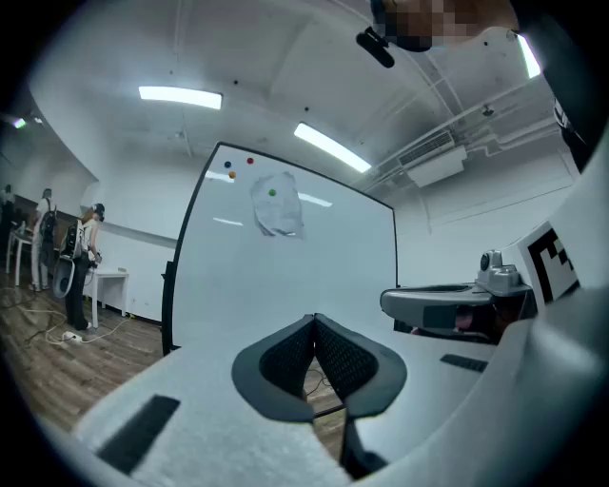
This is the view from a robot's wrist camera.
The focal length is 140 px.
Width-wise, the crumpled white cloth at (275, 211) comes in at 21.6 cm.
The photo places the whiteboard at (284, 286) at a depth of 60.1 cm.
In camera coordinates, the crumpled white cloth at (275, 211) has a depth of 63.6 cm.
